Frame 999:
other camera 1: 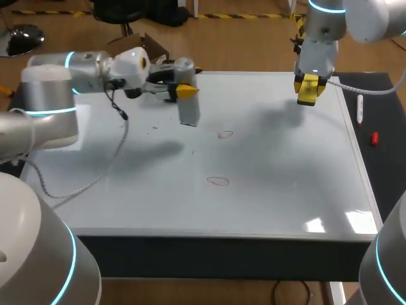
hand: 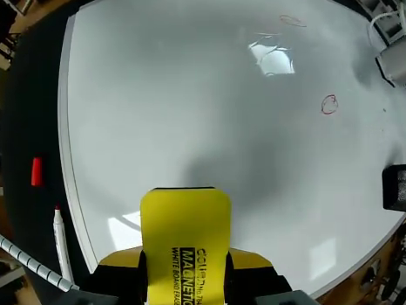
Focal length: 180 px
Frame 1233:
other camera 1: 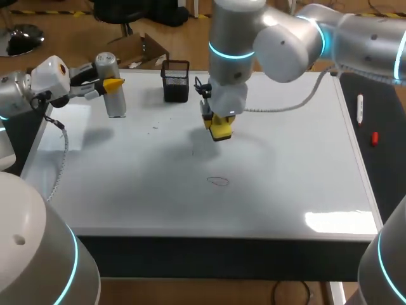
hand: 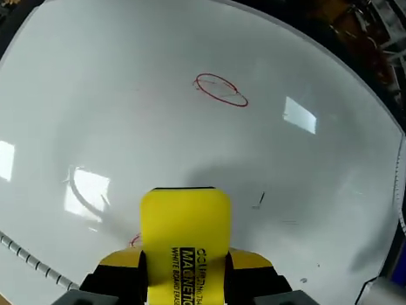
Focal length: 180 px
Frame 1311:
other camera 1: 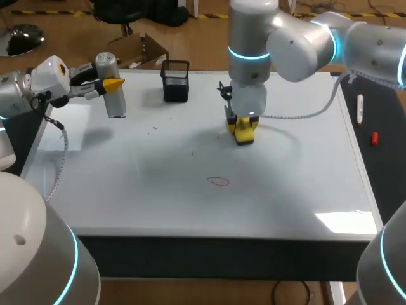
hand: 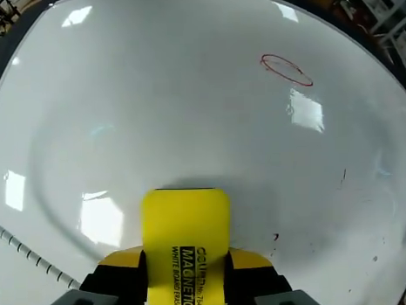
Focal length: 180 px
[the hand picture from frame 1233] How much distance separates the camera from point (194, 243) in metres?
approx. 0.087 m
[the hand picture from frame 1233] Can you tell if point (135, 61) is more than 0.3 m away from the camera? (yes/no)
no
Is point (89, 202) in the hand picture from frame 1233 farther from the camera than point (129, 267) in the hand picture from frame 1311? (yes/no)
yes
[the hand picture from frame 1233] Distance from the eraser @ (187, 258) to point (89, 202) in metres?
approx. 0.121 m
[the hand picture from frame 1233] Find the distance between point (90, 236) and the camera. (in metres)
approx. 0.145 m
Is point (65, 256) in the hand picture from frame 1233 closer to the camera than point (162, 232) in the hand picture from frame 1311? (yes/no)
no
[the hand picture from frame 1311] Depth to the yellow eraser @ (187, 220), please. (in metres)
approx. 0.091 m
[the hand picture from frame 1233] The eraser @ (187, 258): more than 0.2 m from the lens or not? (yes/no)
no
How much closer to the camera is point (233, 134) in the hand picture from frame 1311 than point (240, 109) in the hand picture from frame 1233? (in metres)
0.042 m
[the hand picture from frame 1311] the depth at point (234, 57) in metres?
approx. 0.148 m
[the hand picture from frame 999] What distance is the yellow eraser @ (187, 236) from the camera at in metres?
approx. 0.084 m
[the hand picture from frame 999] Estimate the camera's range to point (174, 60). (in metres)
approx. 0.202 m
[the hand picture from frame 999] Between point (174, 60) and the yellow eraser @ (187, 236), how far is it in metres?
approx. 0.195 m
